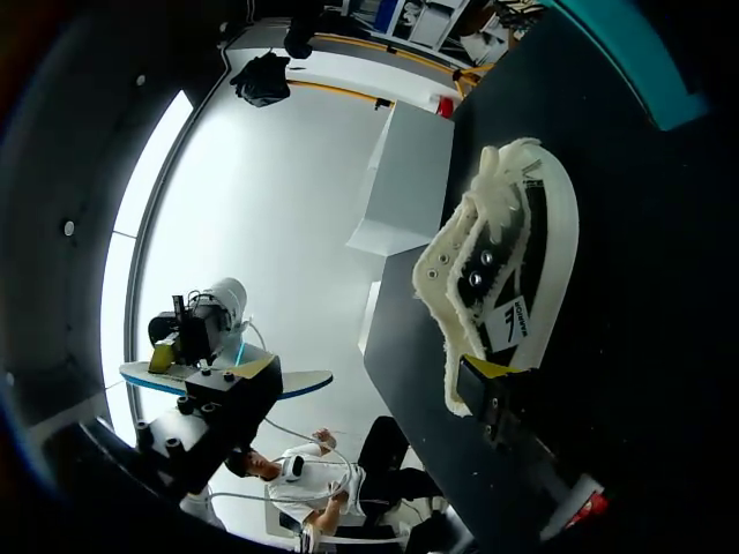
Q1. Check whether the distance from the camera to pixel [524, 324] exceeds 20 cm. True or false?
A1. false

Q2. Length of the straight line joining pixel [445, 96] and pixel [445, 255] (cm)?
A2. roughly 228.7 cm

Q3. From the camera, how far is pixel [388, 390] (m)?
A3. It's about 0.482 m away.

